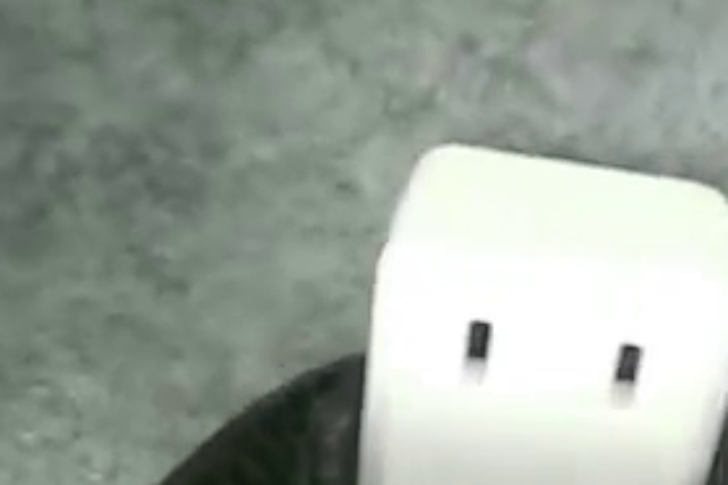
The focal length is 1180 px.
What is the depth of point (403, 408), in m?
0.109
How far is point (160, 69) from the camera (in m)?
0.120
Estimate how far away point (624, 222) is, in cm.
10.8
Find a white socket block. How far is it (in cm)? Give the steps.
Location: (562, 316)
Endpoints: (366, 402), (712, 452)
Apparent span = √((712 − 366)² + (452 − 402)²) = 350 px
Physical span ≈ 3.2 cm
Distance = focal length × physical span ÷ apparent span = 1180 × 3.2 ÷ 350 = 10.8 cm
